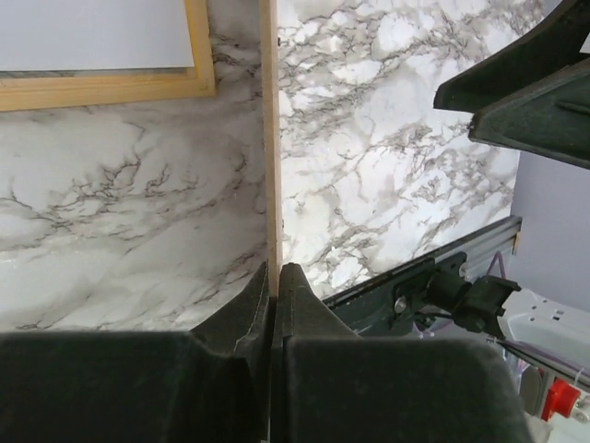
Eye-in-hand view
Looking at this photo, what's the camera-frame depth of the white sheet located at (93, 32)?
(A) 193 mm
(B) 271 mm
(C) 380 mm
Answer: (B) 271 mm
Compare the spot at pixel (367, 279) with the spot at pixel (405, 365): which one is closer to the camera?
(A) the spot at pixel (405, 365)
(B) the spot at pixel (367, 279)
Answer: (A) the spot at pixel (405, 365)
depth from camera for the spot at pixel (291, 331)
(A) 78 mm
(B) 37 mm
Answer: (A) 78 mm
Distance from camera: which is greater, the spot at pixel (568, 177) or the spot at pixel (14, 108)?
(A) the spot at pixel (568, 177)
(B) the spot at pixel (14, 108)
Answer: (A) the spot at pixel (568, 177)
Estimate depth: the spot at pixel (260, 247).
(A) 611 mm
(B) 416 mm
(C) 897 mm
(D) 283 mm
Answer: (B) 416 mm
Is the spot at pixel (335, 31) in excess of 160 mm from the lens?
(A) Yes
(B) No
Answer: (A) Yes
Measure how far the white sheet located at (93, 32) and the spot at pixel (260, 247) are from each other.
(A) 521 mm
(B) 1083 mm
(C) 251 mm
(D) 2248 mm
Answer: (C) 251 mm
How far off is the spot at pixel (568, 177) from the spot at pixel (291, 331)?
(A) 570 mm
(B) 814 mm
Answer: (B) 814 mm
